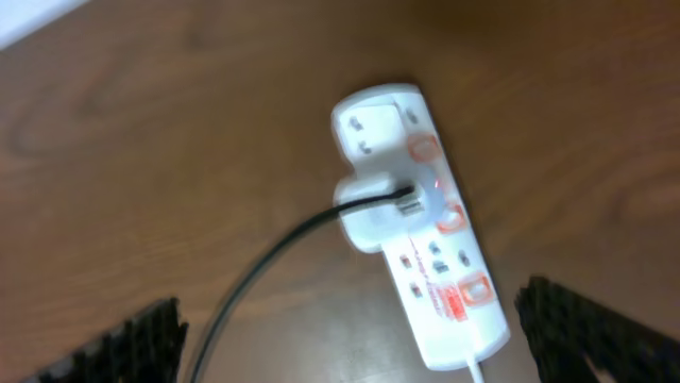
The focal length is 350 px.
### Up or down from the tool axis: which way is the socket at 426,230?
down

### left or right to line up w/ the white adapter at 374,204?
right

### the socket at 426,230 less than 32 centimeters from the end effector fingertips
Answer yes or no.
yes

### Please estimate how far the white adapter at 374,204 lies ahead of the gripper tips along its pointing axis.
5.0 inches

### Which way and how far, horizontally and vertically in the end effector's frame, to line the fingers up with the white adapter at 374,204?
0.9 inches to the right, then 1.2 inches down

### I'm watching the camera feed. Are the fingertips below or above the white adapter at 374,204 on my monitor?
below

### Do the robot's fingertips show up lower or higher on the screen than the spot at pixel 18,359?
higher

